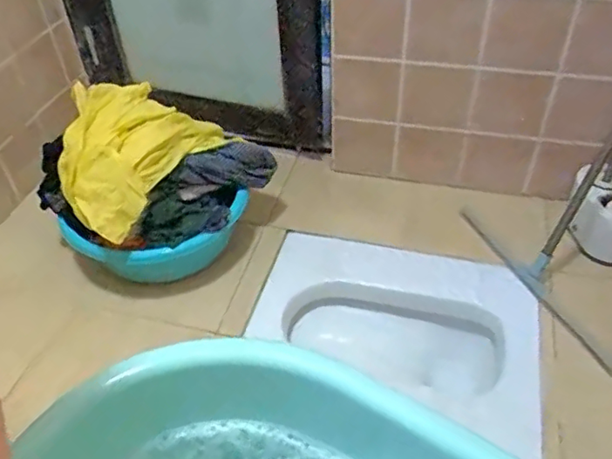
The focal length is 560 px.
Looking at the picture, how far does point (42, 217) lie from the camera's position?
113.3cm

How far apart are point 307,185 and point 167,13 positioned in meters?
0.557

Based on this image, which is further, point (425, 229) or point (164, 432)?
point (425, 229)

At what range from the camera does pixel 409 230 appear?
136.3 centimetres

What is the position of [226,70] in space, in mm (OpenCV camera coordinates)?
(-205, -409, 1452)

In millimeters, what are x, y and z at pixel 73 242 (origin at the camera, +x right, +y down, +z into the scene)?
(-448, 24, 1089)

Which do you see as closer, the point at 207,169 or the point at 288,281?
the point at 207,169

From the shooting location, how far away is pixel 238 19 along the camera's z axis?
1.345 meters

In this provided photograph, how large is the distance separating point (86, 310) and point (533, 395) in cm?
84.7

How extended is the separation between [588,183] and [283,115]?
0.723 m

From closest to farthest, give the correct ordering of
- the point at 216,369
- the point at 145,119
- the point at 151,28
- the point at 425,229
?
the point at 216,369 → the point at 145,119 → the point at 425,229 → the point at 151,28

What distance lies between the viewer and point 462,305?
3.689ft

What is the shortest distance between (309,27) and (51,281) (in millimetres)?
761

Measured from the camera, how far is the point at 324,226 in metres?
1.482

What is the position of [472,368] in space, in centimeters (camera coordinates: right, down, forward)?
(32.5, 27.1, 110.0)

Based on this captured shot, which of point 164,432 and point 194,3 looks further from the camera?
point 194,3

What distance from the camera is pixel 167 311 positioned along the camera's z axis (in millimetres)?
1114

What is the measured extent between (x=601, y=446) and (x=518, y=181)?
627 mm

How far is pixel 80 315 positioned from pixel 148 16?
0.809 meters

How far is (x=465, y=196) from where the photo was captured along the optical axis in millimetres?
1396

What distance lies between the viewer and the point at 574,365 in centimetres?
102.5

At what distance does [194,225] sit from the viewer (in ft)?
3.549

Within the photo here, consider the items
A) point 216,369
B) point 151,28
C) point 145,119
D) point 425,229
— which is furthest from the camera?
point 151,28
